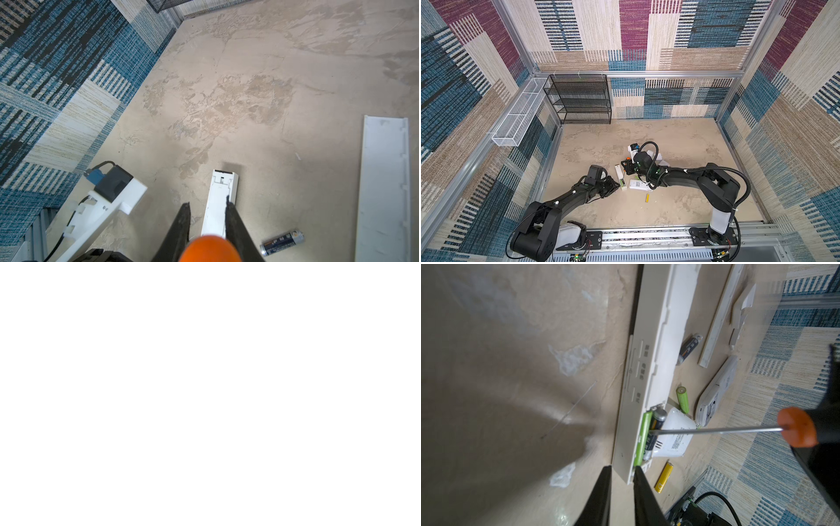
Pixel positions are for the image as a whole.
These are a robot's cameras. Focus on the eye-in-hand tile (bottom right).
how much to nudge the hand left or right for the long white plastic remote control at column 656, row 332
Right by 0.8 inches.
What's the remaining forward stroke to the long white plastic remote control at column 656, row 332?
0.8 inches.
